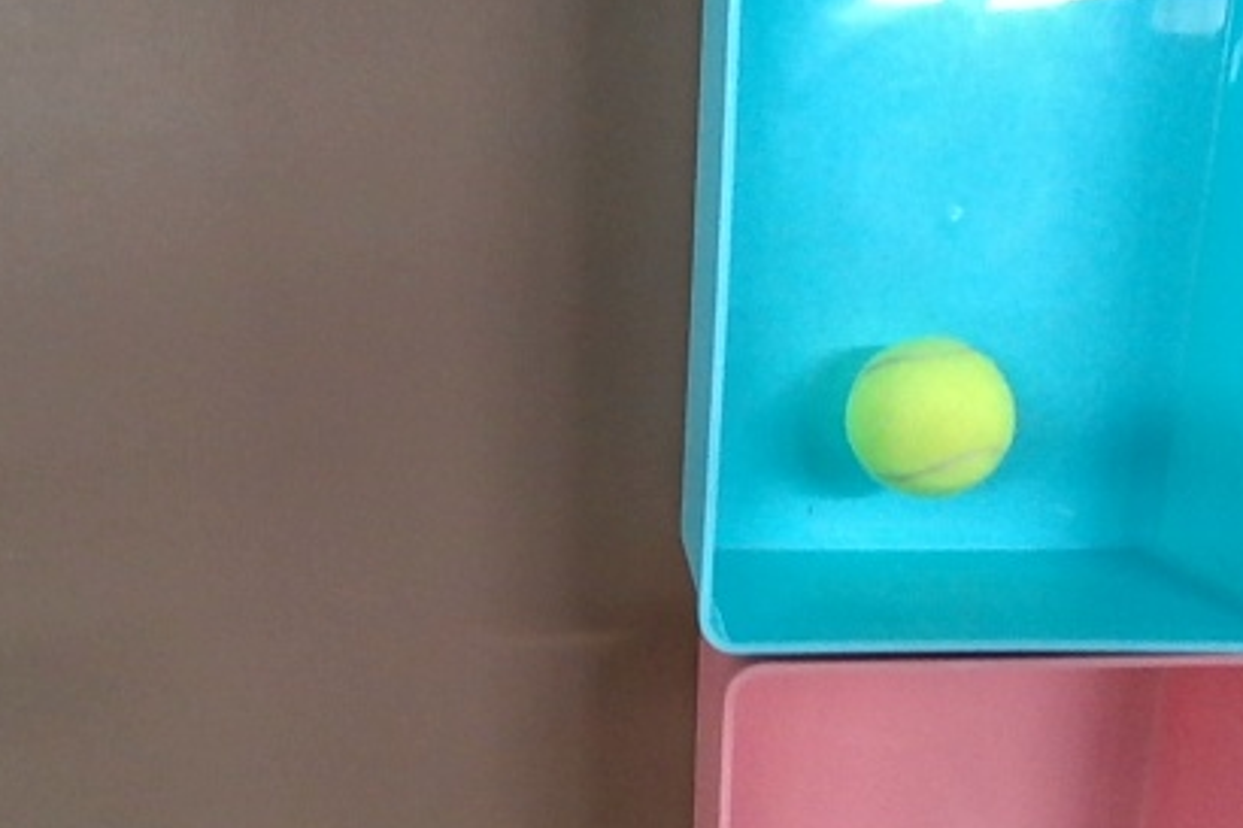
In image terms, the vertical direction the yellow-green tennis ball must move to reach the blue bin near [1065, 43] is up.
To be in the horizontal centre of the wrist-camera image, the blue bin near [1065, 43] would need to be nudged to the left.
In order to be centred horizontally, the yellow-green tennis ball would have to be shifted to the left.
